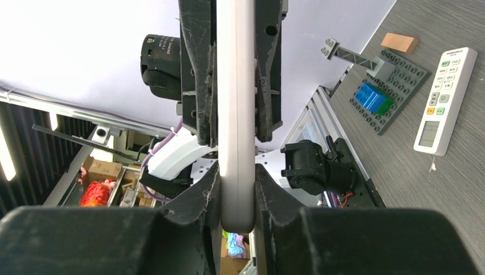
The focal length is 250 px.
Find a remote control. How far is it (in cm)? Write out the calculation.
Pixel: (457, 61)
Edges: (427, 153), (461, 48)
Size in the image = sqrt((461 - 427)**2 + (153 - 48)**2) = 110 px
Physical size ~ 14.8 cm
Distance from the camera = focal length * physical size / size in the image = 250 * 14.8 / 110 = 33.6 cm
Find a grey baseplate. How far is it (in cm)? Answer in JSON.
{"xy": [401, 85], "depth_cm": 42.1}
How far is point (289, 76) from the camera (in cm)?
68.8
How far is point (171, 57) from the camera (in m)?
0.253
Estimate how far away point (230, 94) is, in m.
0.106
